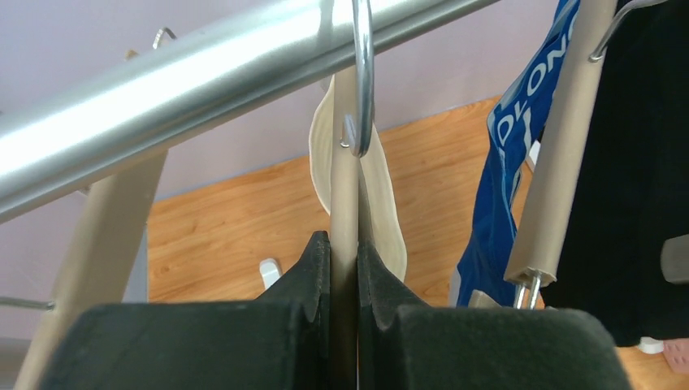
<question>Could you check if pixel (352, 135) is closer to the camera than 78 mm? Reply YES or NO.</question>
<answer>NO</answer>
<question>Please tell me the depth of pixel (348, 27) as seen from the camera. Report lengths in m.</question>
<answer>About 0.084 m</answer>
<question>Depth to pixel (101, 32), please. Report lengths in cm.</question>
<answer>About 40.7 cm</answer>
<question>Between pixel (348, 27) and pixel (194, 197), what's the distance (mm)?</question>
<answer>About 700 mm</answer>
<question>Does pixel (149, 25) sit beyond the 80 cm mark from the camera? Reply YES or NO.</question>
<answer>NO</answer>
